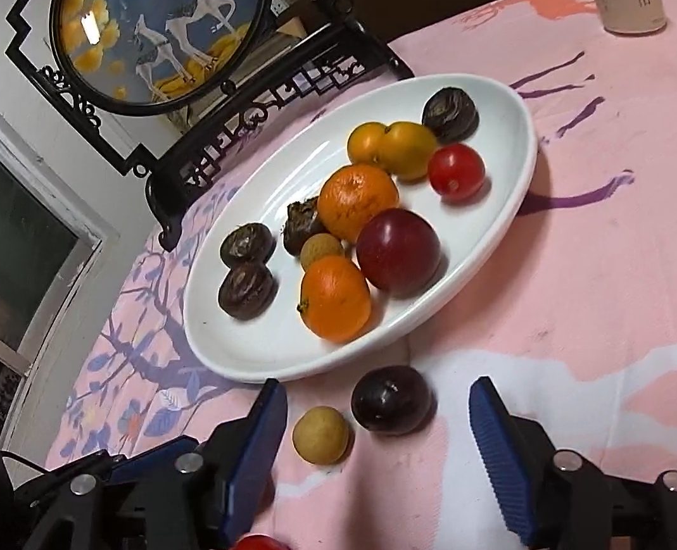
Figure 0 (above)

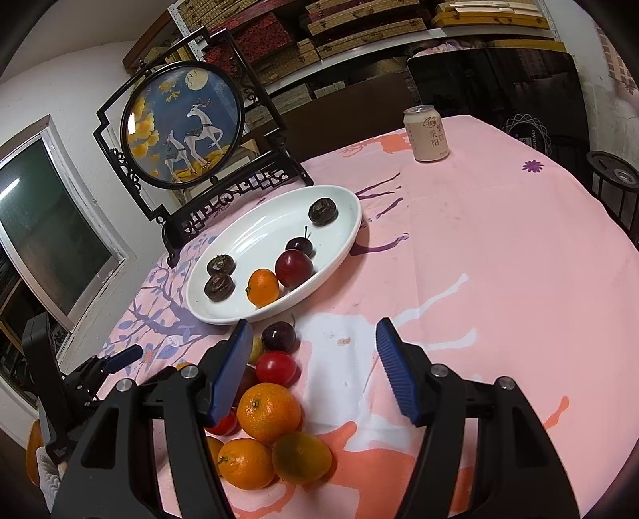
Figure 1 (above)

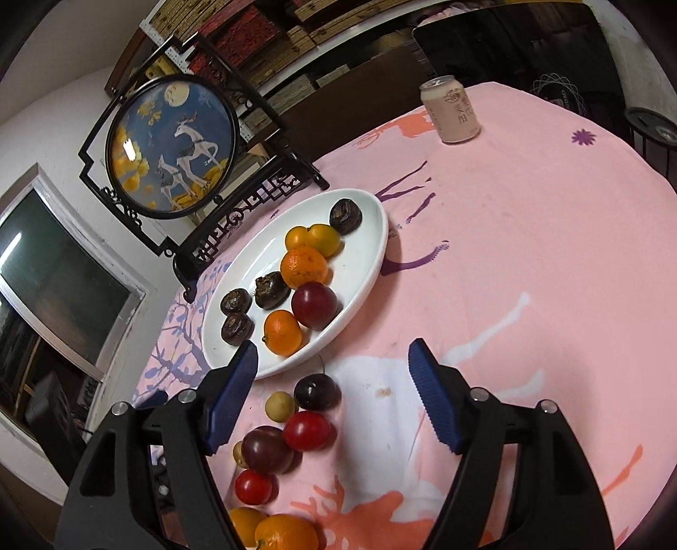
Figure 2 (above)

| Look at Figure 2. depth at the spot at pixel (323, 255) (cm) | 27.6 |
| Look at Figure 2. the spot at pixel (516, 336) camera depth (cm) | 12.6 |
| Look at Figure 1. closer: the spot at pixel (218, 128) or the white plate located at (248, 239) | white plate located at (248, 239) |
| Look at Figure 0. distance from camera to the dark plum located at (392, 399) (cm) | 13.6 |
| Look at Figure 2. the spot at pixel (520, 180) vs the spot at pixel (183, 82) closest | spot at pixel (520, 180) |
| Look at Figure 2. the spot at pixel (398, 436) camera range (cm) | 13.3 |
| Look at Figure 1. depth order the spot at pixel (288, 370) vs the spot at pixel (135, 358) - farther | spot at pixel (135, 358) |
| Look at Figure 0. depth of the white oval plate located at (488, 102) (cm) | 21.8 |
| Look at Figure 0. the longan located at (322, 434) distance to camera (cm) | 15.1 |
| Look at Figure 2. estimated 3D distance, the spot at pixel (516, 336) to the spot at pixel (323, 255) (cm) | 20.2 |
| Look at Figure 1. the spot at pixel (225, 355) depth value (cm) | 8.7 |
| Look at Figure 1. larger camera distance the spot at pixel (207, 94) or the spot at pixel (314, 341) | spot at pixel (207, 94) |
